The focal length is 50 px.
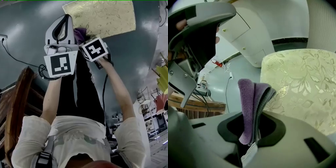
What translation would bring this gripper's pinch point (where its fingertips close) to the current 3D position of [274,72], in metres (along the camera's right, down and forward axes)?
(0.067, -0.085, 0.017)

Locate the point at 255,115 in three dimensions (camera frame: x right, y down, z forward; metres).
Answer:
(0.006, 0.052, 0.074)

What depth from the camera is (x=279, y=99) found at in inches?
3.88

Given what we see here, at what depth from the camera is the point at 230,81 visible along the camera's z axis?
1.001 meters

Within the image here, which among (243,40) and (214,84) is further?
(214,84)

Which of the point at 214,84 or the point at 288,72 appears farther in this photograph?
the point at 214,84

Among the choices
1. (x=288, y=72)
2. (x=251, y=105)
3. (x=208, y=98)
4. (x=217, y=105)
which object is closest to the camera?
(x=251, y=105)

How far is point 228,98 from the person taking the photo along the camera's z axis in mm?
905

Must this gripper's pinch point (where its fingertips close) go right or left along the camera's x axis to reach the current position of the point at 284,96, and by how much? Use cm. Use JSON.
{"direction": "right", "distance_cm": 7.6}

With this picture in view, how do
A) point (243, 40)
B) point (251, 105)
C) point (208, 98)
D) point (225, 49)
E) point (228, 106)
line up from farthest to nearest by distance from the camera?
point (208, 98) → point (225, 49) → point (228, 106) → point (243, 40) → point (251, 105)

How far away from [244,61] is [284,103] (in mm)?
1045

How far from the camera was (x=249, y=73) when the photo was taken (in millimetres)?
800

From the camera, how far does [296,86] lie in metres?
0.085

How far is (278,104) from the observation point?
96 millimetres

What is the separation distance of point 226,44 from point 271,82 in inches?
52.57

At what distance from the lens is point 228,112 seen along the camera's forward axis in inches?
31.93

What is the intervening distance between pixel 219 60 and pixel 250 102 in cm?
192.3

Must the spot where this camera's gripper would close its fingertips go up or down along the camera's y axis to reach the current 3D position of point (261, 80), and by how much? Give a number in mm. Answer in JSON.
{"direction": "up", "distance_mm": 66}

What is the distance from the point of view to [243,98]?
0.077 meters

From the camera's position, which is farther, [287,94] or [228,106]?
[228,106]

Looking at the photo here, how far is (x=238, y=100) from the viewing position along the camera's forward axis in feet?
2.484

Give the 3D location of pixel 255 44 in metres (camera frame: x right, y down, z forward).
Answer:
(0.035, -0.340, 0.364)

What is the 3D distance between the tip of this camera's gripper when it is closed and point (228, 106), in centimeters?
94.0

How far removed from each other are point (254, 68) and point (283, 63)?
683 mm

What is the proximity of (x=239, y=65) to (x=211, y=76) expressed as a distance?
2.083 m

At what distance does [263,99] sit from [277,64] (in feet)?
0.343

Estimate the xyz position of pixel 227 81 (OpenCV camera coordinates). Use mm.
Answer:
(-579, -74, 1089)
